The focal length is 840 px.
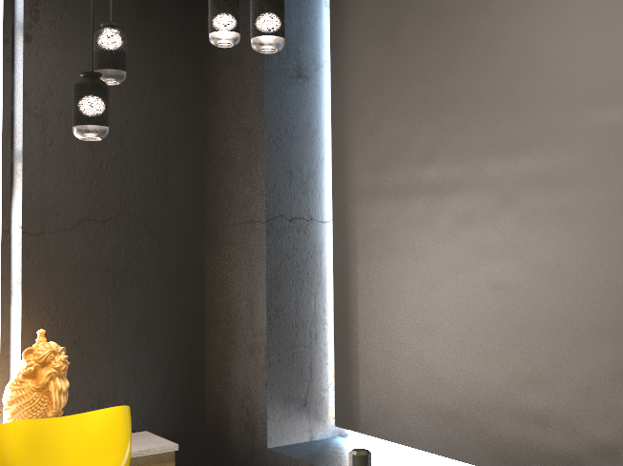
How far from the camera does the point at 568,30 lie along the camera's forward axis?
3486mm

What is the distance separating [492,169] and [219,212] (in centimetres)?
178

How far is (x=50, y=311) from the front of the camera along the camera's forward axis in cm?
455

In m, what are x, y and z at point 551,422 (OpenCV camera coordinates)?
(1.00, 0.79, 3.58)

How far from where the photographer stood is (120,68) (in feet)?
10.3

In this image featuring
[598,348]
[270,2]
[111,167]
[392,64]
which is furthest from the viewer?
[111,167]

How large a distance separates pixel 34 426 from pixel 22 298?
119cm

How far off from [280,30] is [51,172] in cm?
211

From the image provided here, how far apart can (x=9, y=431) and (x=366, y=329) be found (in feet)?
6.34

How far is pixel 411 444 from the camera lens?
14.0 feet

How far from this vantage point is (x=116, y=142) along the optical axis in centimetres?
478

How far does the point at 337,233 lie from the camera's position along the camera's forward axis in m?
4.75

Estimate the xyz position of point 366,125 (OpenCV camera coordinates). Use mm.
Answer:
(297, -581, 4535)

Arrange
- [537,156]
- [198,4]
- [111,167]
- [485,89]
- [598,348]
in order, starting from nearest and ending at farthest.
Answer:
[598,348]
[537,156]
[485,89]
[111,167]
[198,4]

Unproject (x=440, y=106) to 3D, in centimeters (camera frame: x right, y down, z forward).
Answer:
(62, -62, 409)

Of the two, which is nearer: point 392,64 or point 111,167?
point 392,64

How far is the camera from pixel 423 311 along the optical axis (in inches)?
165

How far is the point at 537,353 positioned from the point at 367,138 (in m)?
1.50

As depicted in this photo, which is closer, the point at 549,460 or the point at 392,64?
the point at 549,460

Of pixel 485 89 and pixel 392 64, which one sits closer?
pixel 485 89

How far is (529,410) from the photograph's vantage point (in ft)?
12.1

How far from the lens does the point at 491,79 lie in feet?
12.5

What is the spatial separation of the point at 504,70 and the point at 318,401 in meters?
2.10
